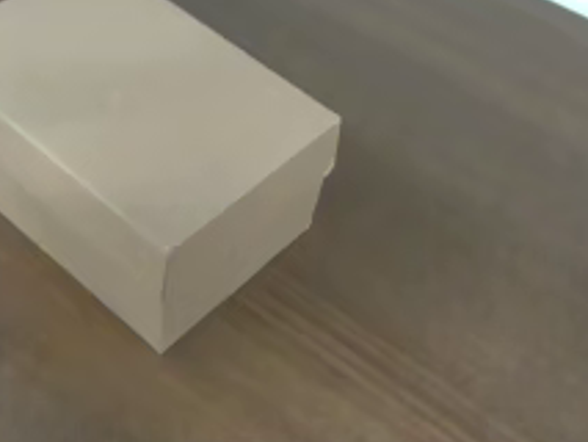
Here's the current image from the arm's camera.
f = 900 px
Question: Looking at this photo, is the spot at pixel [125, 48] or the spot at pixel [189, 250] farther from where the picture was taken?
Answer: The spot at pixel [125, 48].

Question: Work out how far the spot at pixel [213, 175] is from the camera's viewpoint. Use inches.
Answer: Around 17.9 inches.

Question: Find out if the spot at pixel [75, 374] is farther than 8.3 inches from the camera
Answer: Yes.

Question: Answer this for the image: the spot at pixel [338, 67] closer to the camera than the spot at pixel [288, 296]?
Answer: No.

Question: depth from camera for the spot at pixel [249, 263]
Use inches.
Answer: Around 20.5 inches.

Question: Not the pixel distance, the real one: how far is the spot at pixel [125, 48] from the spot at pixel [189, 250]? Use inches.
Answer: Around 5.5 inches.

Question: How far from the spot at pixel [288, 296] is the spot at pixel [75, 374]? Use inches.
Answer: Around 5.3 inches.

